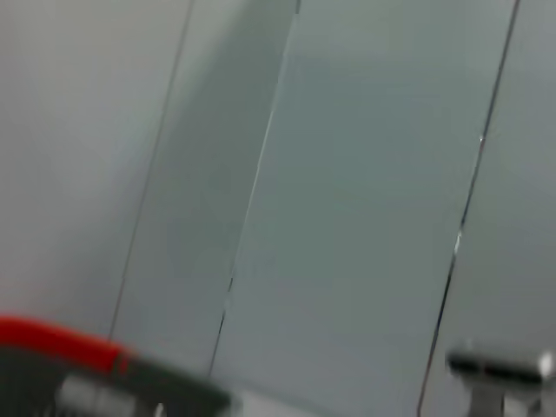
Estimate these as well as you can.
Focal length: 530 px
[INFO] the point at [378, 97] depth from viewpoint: 98.6 cm
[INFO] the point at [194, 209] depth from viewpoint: 80.2 cm
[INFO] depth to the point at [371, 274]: 96.2 cm
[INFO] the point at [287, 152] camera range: 102.4 cm
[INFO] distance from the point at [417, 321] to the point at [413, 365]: 7.5 cm
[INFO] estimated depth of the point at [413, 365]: 92.8 cm
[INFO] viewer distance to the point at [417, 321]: 93.3 cm
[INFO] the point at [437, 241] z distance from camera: 93.7 cm
